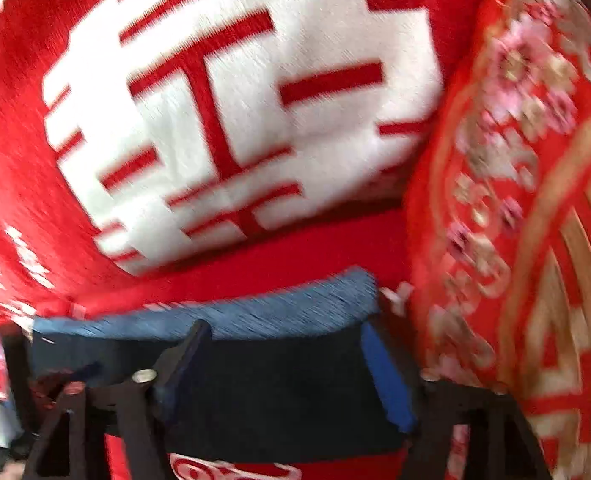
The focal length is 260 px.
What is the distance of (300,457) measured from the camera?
0.494 feet

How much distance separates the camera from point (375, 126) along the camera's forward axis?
17.3 centimetres

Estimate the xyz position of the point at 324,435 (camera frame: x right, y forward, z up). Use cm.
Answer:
(2.3, 15.4, -14.6)

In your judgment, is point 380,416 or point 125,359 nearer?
point 380,416

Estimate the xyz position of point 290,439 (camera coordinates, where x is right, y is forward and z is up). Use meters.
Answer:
(-0.003, 0.159, -0.154)

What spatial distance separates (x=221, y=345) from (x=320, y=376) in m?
0.091

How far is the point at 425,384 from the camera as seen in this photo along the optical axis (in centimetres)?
6.7

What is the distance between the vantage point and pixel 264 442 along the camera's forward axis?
0.162m

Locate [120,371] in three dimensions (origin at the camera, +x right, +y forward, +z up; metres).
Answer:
(-0.211, 0.230, -0.156)

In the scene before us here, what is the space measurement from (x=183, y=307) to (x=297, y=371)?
0.128m

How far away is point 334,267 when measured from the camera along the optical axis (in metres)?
0.221

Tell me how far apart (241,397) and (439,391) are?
0.566 ft

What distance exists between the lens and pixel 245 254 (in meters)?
0.250

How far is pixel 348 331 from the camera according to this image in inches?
7.39

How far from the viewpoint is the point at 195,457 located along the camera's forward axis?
17.1cm

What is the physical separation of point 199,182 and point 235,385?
171 millimetres

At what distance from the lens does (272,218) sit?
0.234 metres

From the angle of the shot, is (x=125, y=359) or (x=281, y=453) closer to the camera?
(x=281, y=453)

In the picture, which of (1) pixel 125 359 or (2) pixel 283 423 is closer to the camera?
(2) pixel 283 423

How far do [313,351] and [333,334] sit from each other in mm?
21

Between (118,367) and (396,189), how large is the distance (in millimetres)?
364
